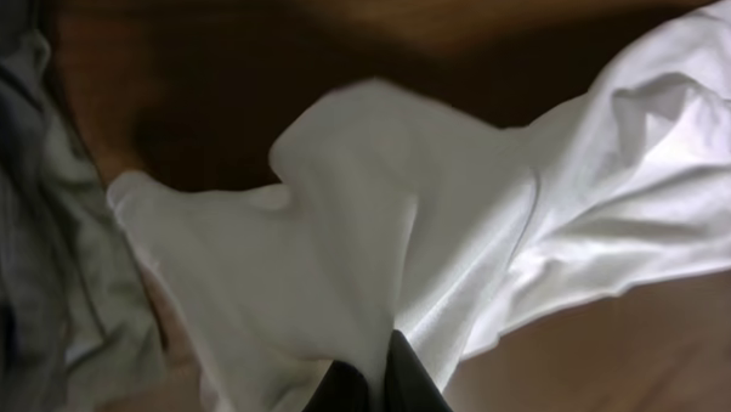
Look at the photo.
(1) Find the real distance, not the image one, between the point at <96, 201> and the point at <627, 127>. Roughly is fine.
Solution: 35 cm
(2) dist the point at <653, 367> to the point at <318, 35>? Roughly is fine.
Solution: 42 cm
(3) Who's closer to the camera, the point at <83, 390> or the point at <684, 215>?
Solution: The point at <83, 390>
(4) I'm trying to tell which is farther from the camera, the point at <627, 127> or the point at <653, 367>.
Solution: The point at <653, 367>
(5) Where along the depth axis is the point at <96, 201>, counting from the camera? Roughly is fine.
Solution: 22 cm
